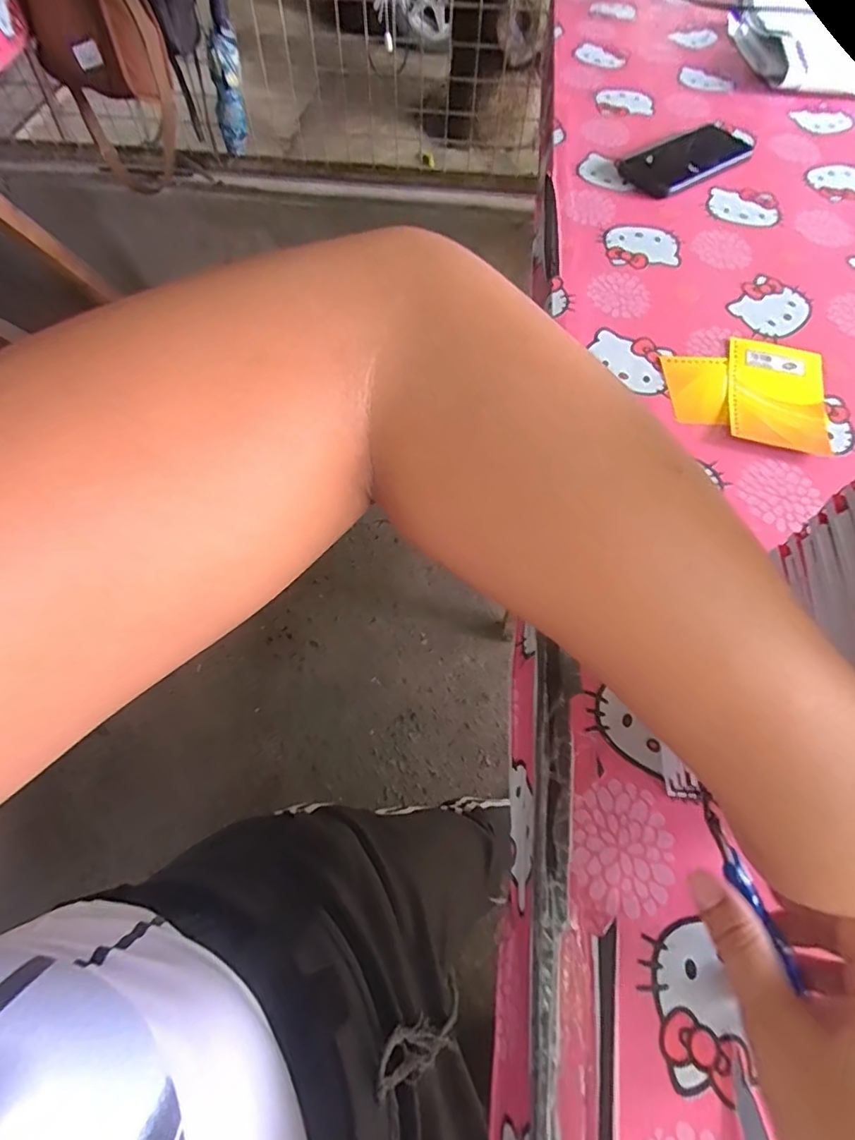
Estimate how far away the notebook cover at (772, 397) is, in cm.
46.2
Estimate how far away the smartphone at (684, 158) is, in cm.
63.7
